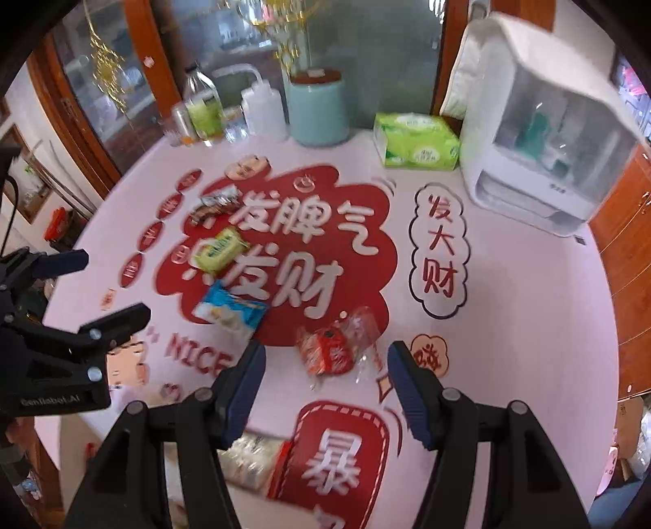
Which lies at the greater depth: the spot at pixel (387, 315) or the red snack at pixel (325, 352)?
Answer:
spot at pixel (387, 315)
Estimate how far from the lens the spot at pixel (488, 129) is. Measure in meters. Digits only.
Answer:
0.219
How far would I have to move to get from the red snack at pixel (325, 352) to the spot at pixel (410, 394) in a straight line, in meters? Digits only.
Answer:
0.136
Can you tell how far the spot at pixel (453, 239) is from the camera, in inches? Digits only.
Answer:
11.8
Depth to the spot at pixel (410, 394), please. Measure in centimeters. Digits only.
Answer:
8.4
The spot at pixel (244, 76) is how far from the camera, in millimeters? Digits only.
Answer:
383
